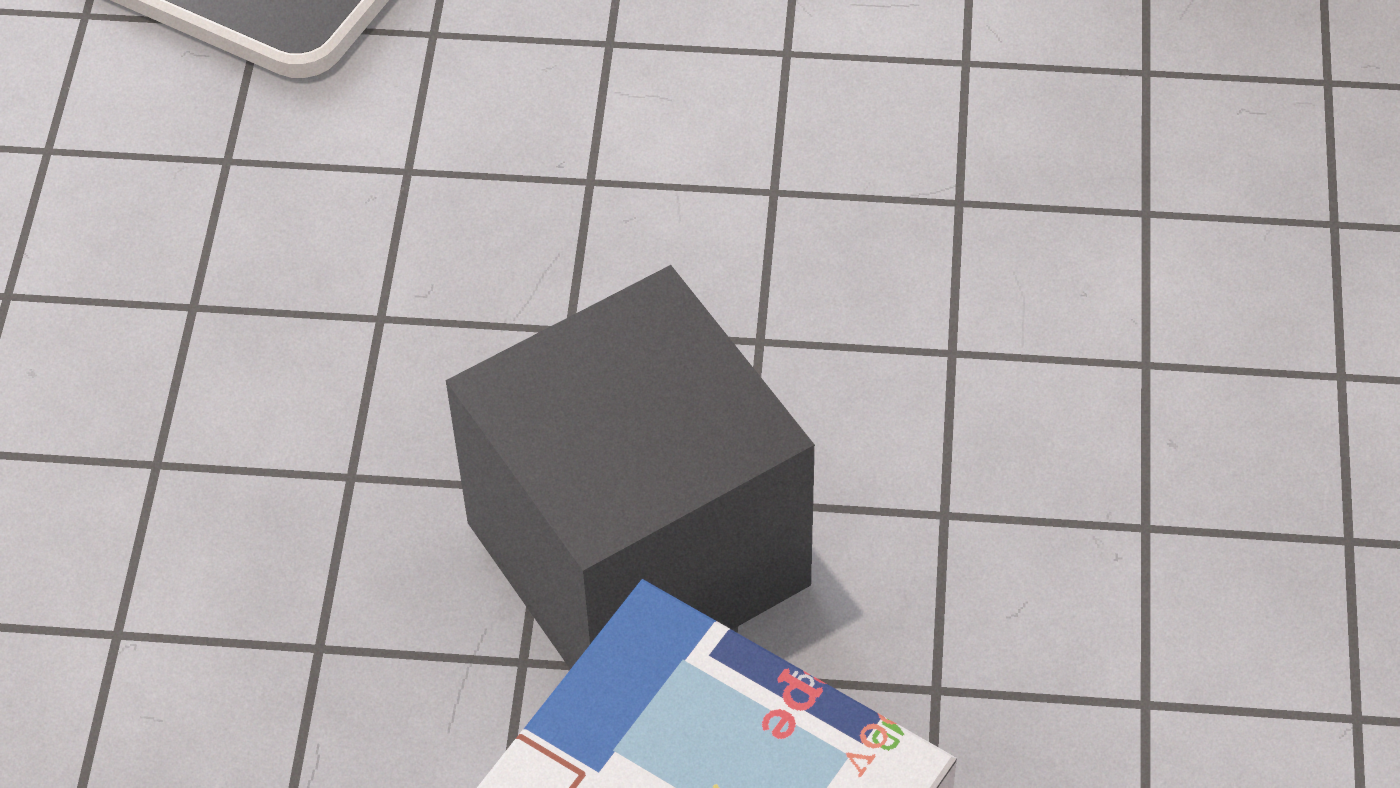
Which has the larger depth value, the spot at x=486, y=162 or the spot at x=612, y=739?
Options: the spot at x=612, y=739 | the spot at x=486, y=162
the spot at x=486, y=162
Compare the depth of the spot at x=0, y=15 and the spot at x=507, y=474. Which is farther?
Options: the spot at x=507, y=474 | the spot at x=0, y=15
the spot at x=0, y=15
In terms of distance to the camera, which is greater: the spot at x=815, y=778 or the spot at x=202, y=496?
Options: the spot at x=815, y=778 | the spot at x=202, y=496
the spot at x=202, y=496
